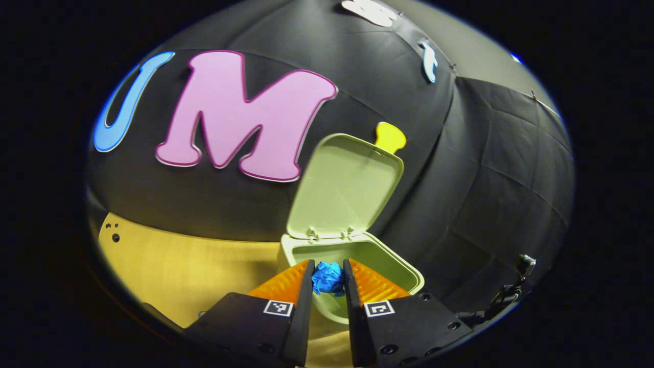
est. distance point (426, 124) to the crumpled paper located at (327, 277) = 69.0 centimetres
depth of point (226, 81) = 21.7 centimetres
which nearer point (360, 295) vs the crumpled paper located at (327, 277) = point (360, 295)
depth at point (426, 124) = 53.0 centimetres
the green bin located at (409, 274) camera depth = 22.2 centimetres
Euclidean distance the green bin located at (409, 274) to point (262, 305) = 25.9 centimetres
